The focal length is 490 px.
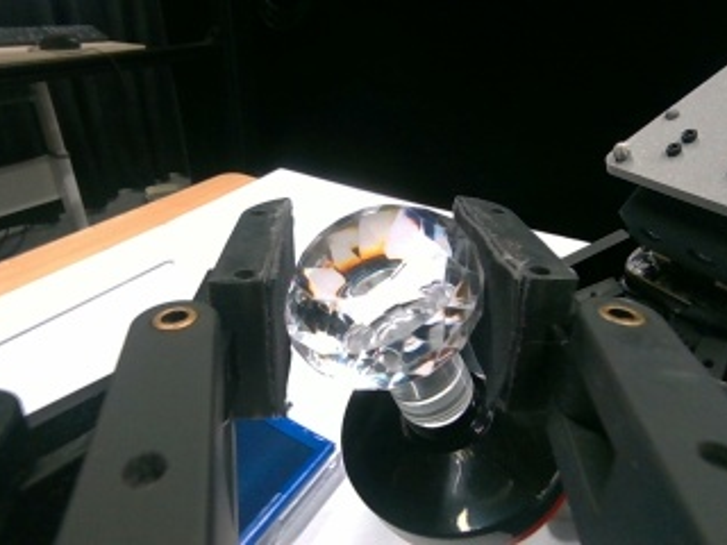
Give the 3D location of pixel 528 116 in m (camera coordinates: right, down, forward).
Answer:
(0.340, -0.322, 1.029)

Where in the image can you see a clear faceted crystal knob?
(382,307)

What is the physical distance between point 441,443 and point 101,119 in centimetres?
230.5

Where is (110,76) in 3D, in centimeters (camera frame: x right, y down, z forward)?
(-105.0, -81.4, 200.0)

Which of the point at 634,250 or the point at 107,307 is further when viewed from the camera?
the point at 107,307

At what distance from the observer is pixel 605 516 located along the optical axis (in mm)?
65

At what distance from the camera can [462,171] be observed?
1.156 meters

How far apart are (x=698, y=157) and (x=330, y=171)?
130.1 centimetres

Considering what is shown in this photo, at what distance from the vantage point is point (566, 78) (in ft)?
3.172

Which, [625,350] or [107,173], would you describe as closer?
[625,350]

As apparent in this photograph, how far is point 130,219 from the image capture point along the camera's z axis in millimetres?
556

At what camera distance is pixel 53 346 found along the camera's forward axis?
233mm

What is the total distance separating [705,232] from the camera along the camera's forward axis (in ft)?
0.521

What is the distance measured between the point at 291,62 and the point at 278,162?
298 mm

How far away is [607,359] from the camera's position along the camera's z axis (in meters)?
0.067

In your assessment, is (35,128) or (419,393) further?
(35,128)

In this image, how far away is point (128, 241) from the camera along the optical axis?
1.605 feet
